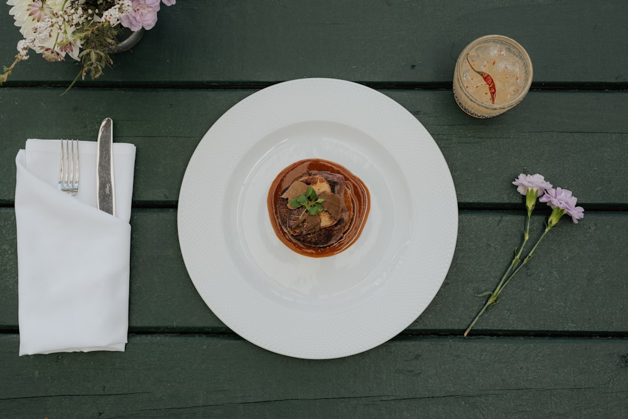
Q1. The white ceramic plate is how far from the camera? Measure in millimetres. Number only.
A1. 649

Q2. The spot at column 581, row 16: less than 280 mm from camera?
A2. no

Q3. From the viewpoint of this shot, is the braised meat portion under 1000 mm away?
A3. yes

